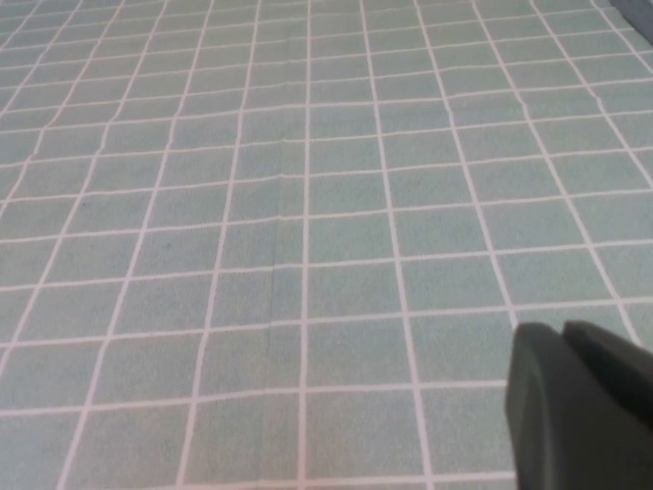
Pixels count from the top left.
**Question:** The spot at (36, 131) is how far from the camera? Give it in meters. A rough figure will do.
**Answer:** Depth: 0.48 meters.

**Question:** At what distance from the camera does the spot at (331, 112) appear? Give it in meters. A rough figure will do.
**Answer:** About 0.46 meters.

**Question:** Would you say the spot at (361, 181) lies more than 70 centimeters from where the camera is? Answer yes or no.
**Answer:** no

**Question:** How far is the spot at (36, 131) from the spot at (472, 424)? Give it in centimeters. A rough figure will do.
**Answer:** Best guess: 40 centimeters.

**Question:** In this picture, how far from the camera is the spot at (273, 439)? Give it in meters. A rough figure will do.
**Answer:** I'd say 0.26 meters.

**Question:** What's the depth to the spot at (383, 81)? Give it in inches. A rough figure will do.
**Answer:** 19 inches, roughly.

